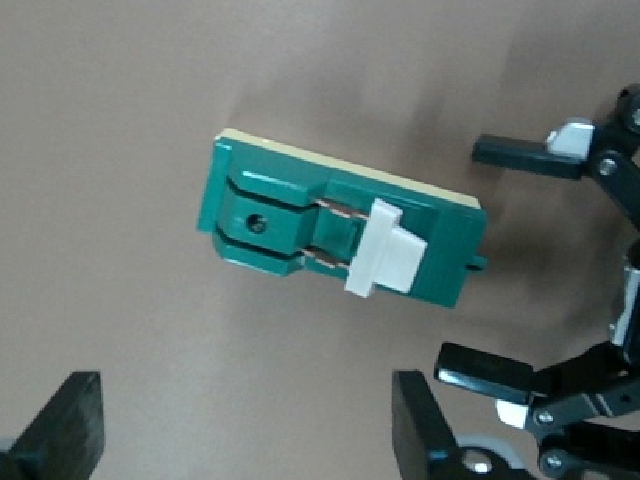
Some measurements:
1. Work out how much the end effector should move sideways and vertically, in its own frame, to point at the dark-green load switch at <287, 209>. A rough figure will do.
1cm right, 4cm up.
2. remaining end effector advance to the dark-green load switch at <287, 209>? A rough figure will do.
7cm forward.
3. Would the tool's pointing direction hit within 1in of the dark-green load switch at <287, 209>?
no
